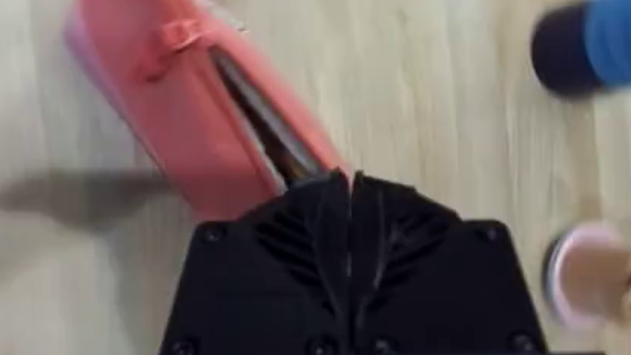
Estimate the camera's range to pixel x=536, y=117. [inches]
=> Approximately 17.2 in.
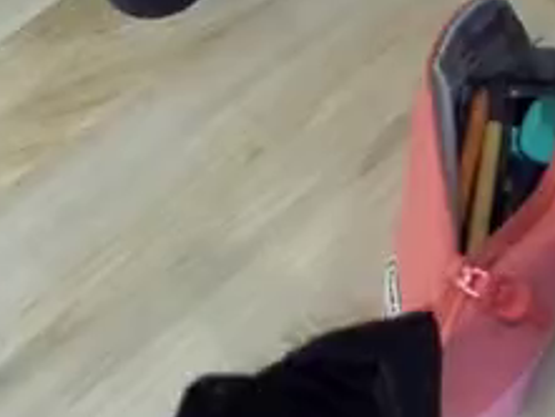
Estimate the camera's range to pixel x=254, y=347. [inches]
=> Approximately 20.3 in.
